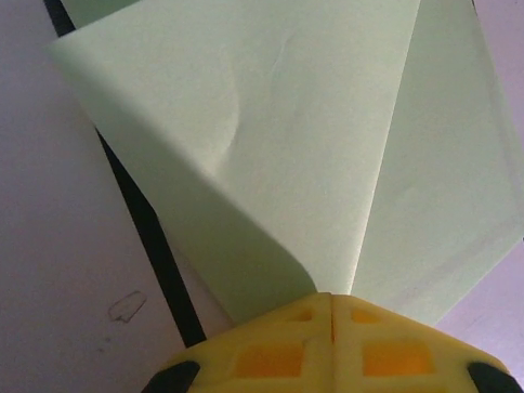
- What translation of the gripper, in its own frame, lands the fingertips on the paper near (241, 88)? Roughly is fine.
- 17 mm to the left, 48 mm up and 12 mm forward in the gripper frame.
